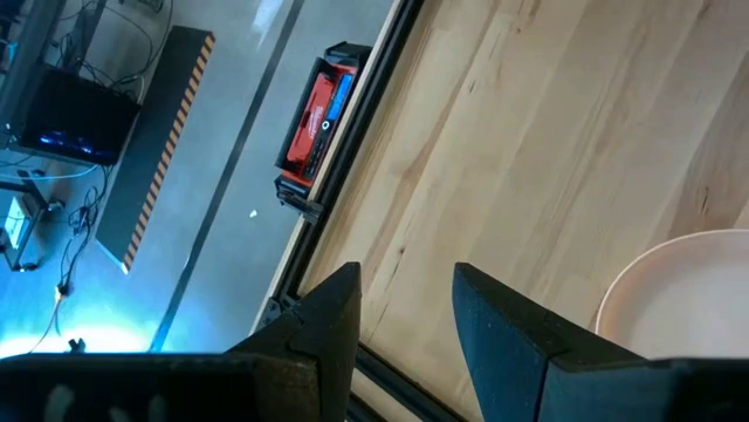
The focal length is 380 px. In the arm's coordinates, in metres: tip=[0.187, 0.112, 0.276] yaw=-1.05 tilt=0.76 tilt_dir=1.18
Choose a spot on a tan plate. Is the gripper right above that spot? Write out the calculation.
Tan plate: pixel (674, 305)
Where the gripper would land: (546, 295)
Gap right in the picture ≈ 0.096 m
Gap up in the picture ≈ -0.010 m
Picture right, in the arm's axes = (cos(yaw), sin(yaw)) = (cos(-1.05), sin(-1.05)) = (0.498, -0.867)
Picture up, in the arm's axes = (-sin(yaw), cos(yaw)) = (0.867, 0.498)
Move = gap right × picture right + gap up × picture up = 0.096 × (0.498, -0.867) + (-0.010) × (0.867, 0.498) = (0.039, -0.088) m
Goal = tip + move = (0.187, 0.112) + (0.039, -0.088) = (0.226, 0.024) m
Length of the move = √(0.039² + (-0.088)²) = 0.096 m
Lined up (within 0.02 m)? 0.096 ≥ 0.02, so no
